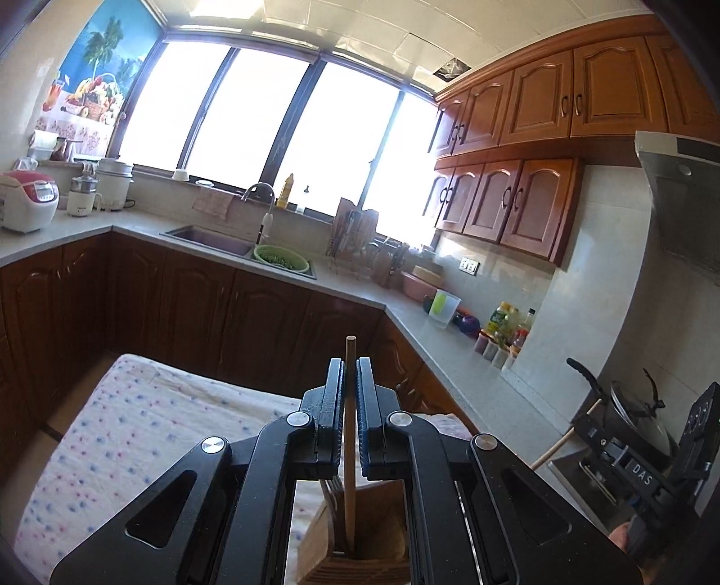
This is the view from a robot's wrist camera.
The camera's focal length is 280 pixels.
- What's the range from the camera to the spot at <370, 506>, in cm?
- Around 20.9 cm.
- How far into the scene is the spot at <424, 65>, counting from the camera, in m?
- Around 1.310 m.
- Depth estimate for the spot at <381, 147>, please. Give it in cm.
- Around 179.1 cm.
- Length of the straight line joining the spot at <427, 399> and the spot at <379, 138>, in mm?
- Around 1759 mm.
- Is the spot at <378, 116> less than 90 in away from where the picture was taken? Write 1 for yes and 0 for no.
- 1
